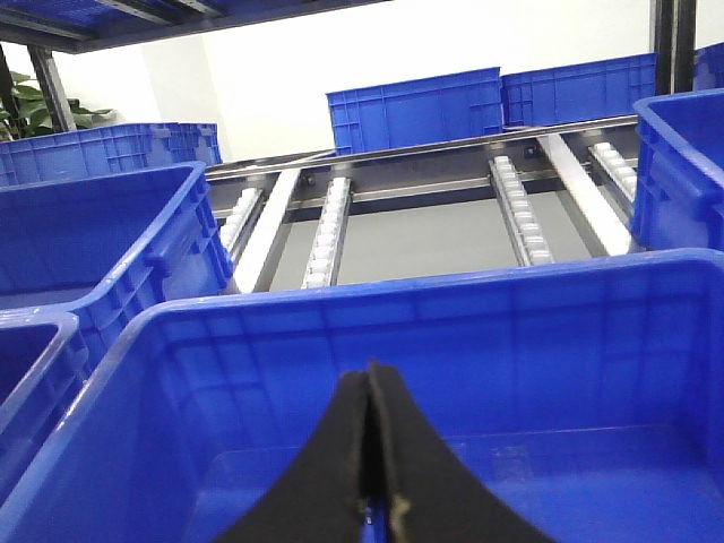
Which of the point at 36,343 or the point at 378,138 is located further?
the point at 378,138

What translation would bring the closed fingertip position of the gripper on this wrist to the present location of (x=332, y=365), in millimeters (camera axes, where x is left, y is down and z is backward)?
(24, 54, -330)

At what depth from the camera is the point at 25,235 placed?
2.590ft

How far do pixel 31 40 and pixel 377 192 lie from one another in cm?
135.5

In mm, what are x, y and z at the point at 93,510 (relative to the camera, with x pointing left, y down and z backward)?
(160, 152, -339)

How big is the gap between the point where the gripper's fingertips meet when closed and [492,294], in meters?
0.30

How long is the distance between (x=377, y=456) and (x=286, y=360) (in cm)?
36.3

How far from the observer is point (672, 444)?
443 mm

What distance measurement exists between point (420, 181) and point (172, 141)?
928 mm

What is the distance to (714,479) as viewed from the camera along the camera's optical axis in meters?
0.41

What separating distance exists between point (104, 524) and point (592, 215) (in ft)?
2.15

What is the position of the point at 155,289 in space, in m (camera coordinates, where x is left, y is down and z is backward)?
(0.203, 0.030, -0.559)

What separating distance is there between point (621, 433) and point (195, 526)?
35.1 cm

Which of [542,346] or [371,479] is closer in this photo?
[371,479]

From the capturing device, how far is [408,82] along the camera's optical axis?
1382 millimetres

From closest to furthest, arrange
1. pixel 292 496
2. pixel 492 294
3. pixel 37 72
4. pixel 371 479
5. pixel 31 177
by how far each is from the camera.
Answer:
pixel 292 496, pixel 371 479, pixel 492 294, pixel 31 177, pixel 37 72

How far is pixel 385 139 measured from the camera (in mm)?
1433

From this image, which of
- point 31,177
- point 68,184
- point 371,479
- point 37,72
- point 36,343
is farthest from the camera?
point 37,72

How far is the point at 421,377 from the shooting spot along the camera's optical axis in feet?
1.46

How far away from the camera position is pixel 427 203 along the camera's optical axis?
1048 mm

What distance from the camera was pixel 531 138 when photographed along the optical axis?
3.368ft

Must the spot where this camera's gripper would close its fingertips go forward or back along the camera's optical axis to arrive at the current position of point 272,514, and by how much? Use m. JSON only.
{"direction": "back", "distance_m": 0.049}

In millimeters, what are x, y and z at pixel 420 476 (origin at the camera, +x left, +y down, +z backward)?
(-8, 29, -75)

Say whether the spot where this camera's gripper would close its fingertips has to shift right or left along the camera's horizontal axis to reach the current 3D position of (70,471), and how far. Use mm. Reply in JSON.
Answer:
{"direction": "left", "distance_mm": 169}

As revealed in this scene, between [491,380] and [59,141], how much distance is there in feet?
4.70

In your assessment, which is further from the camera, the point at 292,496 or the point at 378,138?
the point at 378,138

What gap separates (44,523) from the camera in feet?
0.98
